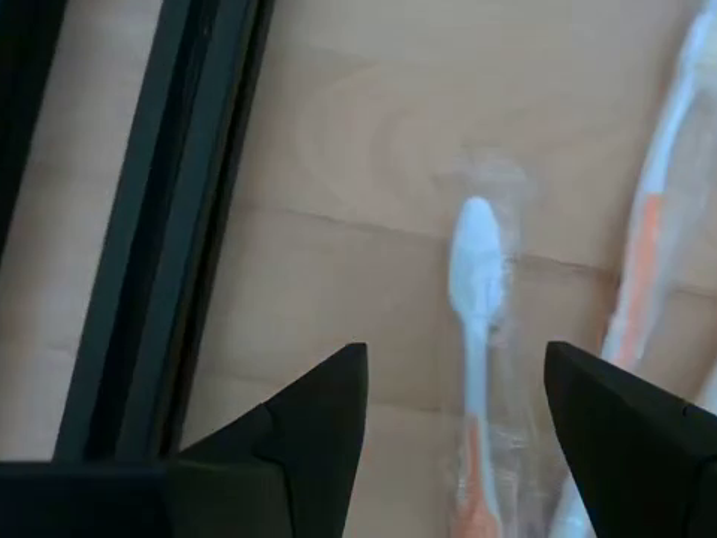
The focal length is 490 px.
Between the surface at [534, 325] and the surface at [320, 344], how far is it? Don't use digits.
Sixty-three millimetres
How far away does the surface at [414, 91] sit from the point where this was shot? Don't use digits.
One hundred forty-eight millimetres
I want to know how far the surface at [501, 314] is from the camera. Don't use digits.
One hundred thirty-six millimetres
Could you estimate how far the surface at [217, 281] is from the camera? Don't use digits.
One hundred forty-four millimetres
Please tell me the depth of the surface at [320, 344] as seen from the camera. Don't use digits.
One hundred forty-one millimetres
